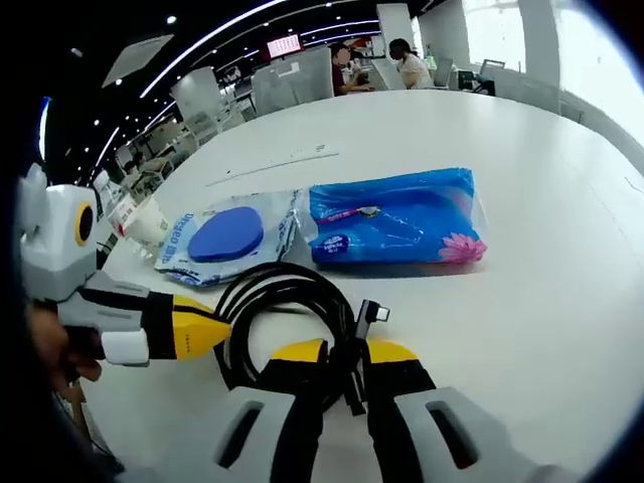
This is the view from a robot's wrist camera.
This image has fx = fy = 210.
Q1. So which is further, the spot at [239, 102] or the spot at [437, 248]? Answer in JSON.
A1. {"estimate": "spot at [239, 102]"}

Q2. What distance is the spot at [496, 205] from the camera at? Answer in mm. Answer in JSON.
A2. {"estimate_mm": 180}

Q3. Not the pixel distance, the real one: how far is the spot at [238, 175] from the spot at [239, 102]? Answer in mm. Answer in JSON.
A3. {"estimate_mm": 3699}

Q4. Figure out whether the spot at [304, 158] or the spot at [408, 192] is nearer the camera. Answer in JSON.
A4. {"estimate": "spot at [408, 192]"}

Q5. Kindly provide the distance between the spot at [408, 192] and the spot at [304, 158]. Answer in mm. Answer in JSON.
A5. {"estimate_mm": 234}

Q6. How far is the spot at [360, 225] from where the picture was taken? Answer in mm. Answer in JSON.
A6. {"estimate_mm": 159}

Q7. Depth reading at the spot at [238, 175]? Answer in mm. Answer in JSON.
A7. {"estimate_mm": 359}

